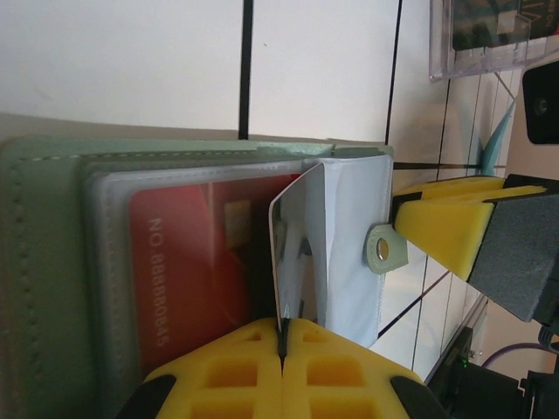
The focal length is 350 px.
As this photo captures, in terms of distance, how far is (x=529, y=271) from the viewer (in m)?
0.144

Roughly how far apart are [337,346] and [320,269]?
4.5 cm

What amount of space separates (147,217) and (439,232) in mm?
128

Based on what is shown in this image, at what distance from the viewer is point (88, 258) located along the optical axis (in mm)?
64

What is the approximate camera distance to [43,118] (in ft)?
0.192

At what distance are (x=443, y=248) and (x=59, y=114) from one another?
14.7 cm

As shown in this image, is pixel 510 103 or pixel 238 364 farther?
pixel 510 103

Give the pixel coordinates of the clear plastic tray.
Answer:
(441, 61)

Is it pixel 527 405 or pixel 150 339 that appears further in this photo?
pixel 527 405

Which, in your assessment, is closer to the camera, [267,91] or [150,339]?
[150,339]

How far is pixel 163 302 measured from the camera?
73mm

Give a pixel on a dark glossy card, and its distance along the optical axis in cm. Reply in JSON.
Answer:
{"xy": [299, 236], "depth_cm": 10.2}

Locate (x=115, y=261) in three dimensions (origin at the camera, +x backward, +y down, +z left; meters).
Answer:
(-0.065, 0.009, 0.031)

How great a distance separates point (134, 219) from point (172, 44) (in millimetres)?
39

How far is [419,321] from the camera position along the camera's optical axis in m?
0.273

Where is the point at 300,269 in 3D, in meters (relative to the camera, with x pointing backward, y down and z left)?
(-0.103, 0.017, -0.007)

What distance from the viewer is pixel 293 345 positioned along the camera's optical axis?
0.075 meters

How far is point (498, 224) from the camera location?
5.55 inches

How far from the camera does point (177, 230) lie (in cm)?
7.3
